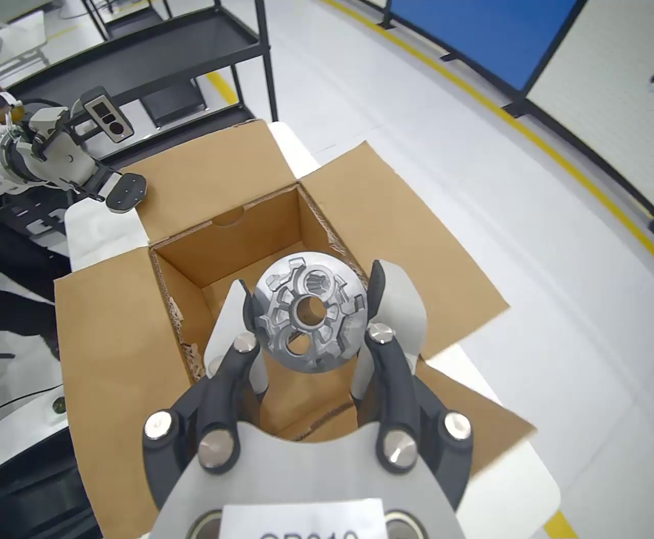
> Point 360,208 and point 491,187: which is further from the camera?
Point 491,187
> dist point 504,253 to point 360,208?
1.27 meters
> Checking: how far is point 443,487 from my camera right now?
0.06 meters
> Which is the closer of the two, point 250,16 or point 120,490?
Point 120,490
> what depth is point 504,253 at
1.23 meters
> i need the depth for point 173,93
1.56 meters
